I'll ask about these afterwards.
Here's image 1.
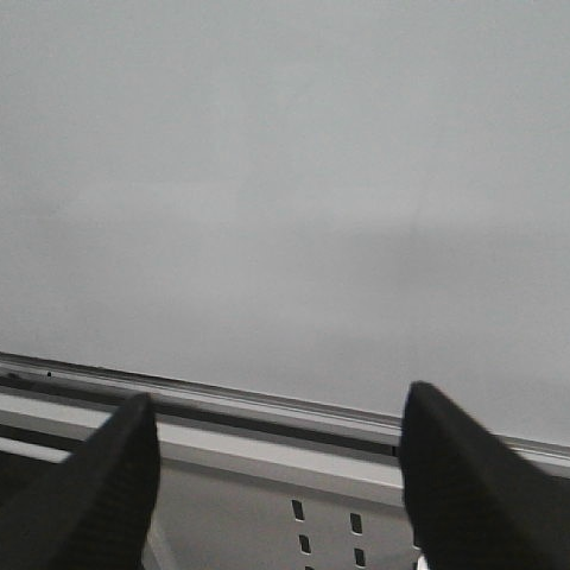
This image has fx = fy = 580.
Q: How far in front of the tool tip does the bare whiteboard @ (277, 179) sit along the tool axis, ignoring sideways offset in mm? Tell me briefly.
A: 139 mm or so.
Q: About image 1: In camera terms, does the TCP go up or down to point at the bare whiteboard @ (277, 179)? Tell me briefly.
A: Move up in the image.
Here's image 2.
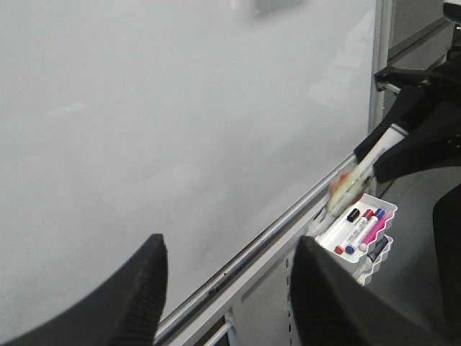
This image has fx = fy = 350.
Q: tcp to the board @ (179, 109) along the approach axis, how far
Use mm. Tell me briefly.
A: 233 mm from the fingertips.
